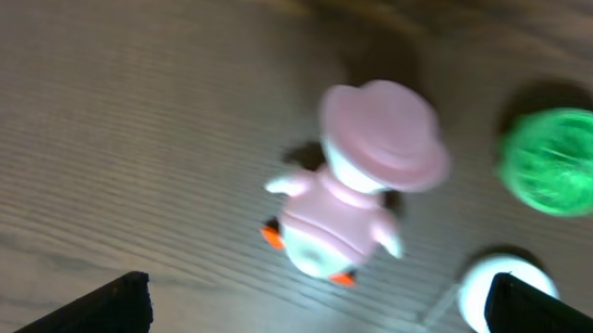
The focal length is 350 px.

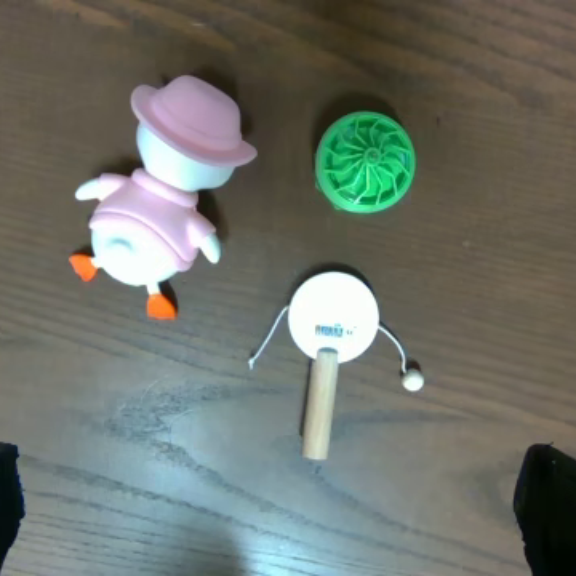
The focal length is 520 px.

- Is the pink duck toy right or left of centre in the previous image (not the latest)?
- right
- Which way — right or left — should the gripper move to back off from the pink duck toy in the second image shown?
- right
